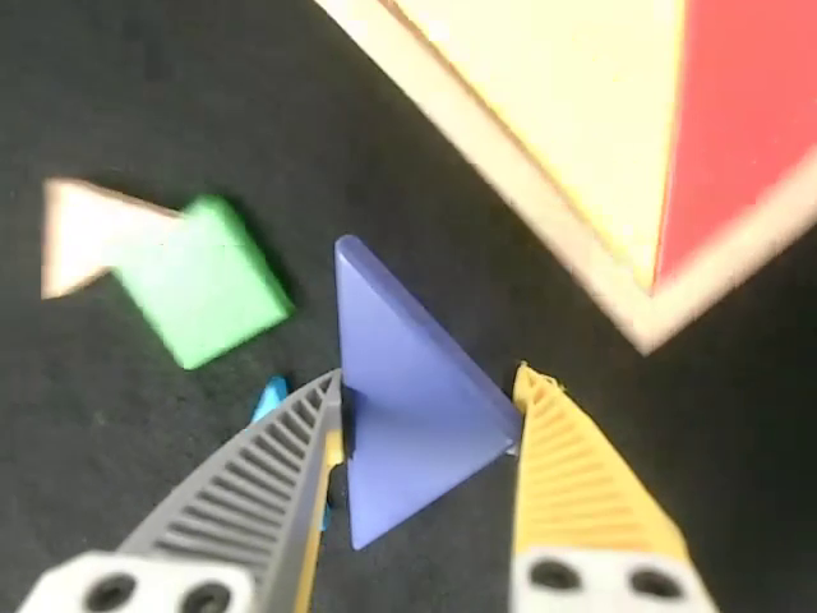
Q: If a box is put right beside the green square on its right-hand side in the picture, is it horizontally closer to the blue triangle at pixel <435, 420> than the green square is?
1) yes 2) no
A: 1
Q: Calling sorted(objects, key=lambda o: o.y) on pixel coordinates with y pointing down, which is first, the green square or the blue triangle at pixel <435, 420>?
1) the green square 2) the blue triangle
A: 1
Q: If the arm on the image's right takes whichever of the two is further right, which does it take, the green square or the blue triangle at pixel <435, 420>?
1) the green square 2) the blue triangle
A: 2
